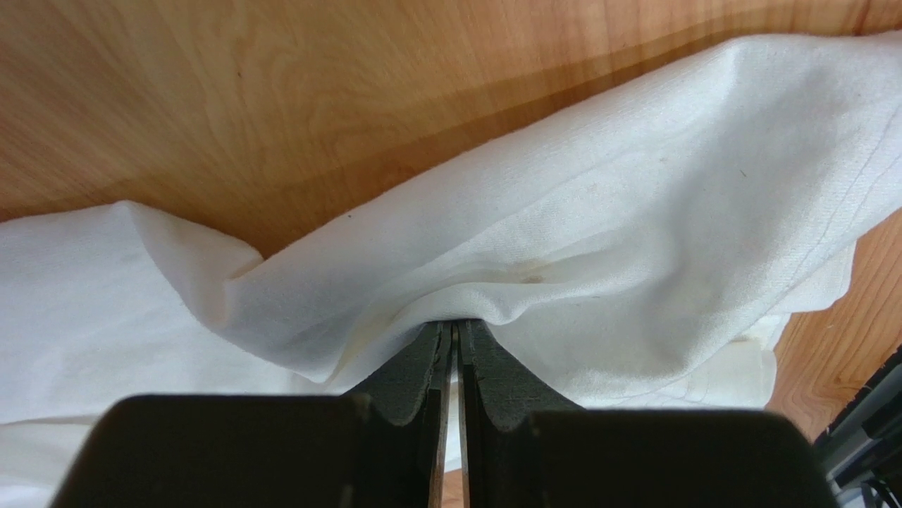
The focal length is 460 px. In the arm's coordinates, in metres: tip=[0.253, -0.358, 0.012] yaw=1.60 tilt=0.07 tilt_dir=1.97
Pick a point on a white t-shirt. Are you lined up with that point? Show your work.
White t-shirt: pixel (635, 201)
Where the gripper would land: (454, 308)
Offset right in the image ~ 0.044 m
Offset up in the image ~ 0.050 m
Image right, in the arm's axes = (cos(yaw), sin(yaw)) = (cos(1.60), sin(1.60)) = (-0.029, 1.000)
Image up, in the arm's axes = (-sin(yaw), cos(yaw)) = (-1.000, -0.029)
Move = offset right * image right + offset up * image up = 0.044 * (-0.029, 1.000) + 0.050 * (-1.000, -0.029) = (-0.051, 0.043) m
Target = tip + move = (0.253, -0.358) + (-0.051, 0.043) = (0.202, -0.315) m
Length of the move = sqrt((-0.051)**2 + 0.043**2) = 0.067 m
Lined up (within 0.02 m)? 0.067 >= 0.02, so no
